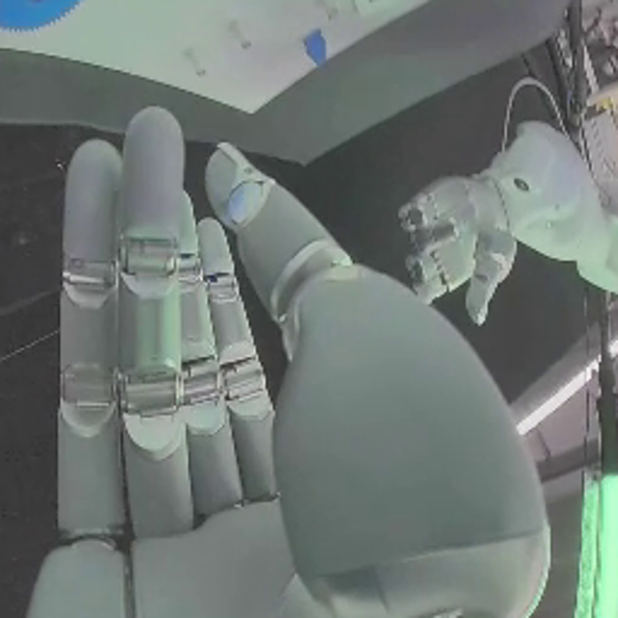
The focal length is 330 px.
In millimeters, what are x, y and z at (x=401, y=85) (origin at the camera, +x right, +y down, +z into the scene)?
(173, -329, 532)

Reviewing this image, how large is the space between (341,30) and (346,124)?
35.2 centimetres

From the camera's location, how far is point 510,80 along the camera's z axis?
665mm

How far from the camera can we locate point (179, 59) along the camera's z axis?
224mm

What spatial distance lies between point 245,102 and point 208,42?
13.7 cm

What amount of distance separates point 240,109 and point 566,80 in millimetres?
806

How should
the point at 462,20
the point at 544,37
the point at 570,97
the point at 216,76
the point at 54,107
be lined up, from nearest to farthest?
1. the point at 54,107
2. the point at 216,76
3. the point at 462,20
4. the point at 544,37
5. the point at 570,97

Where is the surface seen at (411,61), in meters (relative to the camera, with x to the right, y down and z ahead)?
(0.161, -0.307, 0.435)

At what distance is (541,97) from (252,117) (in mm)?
734

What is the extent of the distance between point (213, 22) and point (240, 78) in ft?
0.324

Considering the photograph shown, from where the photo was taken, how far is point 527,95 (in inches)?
25.19

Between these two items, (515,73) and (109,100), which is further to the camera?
(515,73)

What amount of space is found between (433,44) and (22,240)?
82.7cm

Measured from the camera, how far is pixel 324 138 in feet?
2.208

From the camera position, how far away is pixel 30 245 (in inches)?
21.28

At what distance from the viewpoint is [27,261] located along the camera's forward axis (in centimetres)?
53.1

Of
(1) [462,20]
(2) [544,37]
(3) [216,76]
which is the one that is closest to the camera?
(3) [216,76]

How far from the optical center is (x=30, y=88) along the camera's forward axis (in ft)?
0.499

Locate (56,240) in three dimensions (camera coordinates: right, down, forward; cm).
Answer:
(-57.5, -12.6, 60.0)

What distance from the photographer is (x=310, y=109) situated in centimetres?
47.8

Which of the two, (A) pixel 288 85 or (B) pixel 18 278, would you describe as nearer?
(A) pixel 288 85

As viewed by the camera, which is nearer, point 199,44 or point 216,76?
point 199,44

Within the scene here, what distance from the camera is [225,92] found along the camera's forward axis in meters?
0.315
